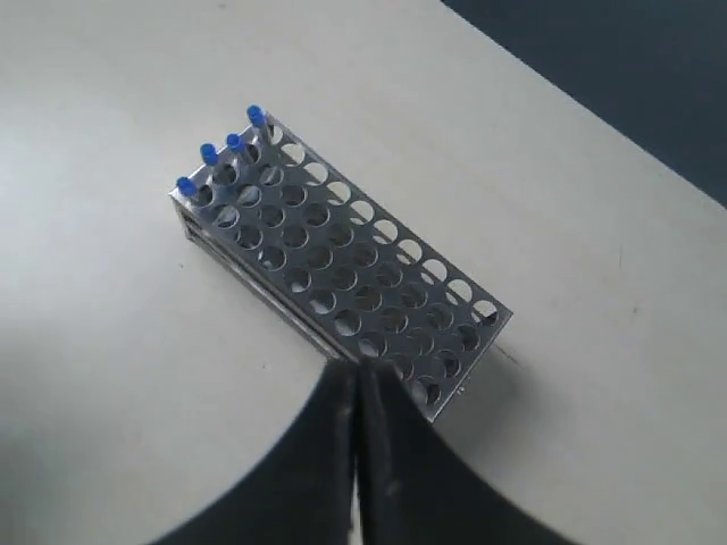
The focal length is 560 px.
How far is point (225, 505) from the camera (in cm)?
6.6
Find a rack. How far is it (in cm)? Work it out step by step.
Location: (342, 261)
Opposite edges: (200, 154), (469, 375)
Size in the image = √((469 − 200)² + (375 − 154)²) = 348 px
Actual size ≈ 26.3 cm
Depth = focal length × actual size / size in the image = 560 × 26.3 / 348 = 42.3 cm
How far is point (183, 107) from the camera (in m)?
0.574
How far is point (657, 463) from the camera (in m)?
0.506
